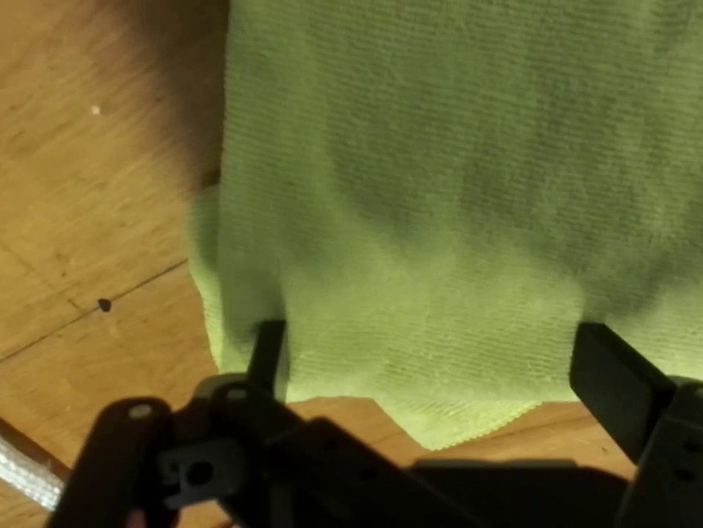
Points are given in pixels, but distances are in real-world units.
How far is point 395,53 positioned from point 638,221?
0.08 meters

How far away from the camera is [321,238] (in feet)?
0.48

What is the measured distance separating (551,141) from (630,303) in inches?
2.04

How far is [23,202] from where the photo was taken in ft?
0.57

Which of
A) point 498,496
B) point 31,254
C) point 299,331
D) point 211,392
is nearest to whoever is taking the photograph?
point 498,496

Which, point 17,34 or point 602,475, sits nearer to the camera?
point 602,475

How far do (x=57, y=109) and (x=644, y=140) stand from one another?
0.16 m

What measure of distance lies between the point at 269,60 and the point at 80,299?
122 millimetres

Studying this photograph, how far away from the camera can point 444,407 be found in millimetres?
181

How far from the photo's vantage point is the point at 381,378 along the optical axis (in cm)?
16.8

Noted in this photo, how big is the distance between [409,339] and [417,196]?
0.05 metres

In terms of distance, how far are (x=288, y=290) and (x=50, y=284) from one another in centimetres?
10.1

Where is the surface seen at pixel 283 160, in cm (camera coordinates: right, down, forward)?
(-1.8, -2.7, 14.1)

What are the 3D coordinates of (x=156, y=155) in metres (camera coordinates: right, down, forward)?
(-0.060, -0.033, 0.162)

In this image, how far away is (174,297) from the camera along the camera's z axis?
195 mm

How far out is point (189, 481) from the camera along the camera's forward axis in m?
0.11

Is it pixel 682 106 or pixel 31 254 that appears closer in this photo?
pixel 682 106

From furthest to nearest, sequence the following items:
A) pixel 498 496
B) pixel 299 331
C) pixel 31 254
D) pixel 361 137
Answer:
pixel 31 254
pixel 299 331
pixel 361 137
pixel 498 496

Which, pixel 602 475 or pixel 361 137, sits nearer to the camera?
pixel 602 475

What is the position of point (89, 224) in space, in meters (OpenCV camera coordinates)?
(-0.088, -0.013, 0.177)

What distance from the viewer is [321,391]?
0.561ft

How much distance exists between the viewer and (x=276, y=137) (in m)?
0.14

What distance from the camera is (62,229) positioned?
17.9cm
